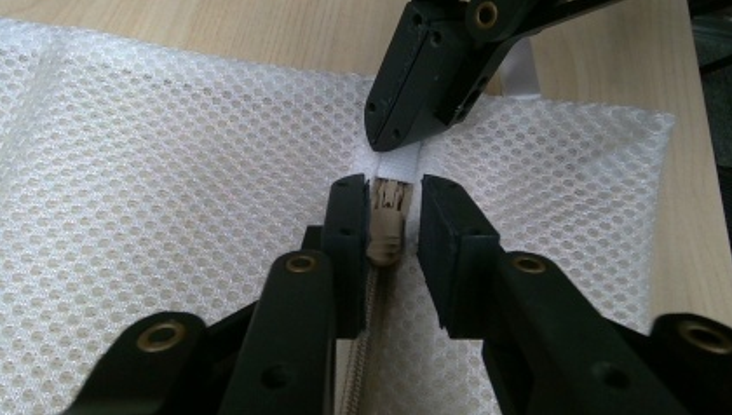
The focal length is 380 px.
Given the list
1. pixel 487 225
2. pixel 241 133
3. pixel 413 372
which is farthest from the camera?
pixel 241 133

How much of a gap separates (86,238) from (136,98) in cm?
4.7

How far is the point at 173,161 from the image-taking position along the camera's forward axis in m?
0.116

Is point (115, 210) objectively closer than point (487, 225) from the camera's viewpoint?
No

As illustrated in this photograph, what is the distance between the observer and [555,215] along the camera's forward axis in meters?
0.103

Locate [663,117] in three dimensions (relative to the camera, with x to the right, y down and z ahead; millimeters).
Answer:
(93, -28, 116)

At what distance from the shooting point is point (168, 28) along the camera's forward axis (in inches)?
5.30

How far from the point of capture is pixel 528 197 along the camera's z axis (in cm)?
10.5

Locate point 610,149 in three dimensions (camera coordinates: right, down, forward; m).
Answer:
(0.076, -0.018, 0.116)

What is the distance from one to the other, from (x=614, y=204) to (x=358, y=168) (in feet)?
0.256

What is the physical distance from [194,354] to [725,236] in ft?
0.511

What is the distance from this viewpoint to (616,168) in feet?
0.378

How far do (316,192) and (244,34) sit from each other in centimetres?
6.7

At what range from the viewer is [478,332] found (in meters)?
0.071

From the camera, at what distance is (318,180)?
0.117 metres

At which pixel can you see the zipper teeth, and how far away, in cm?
[361, 365], 9.9 cm

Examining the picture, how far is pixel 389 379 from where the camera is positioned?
0.098 metres

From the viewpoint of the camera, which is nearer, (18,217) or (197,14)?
(18,217)
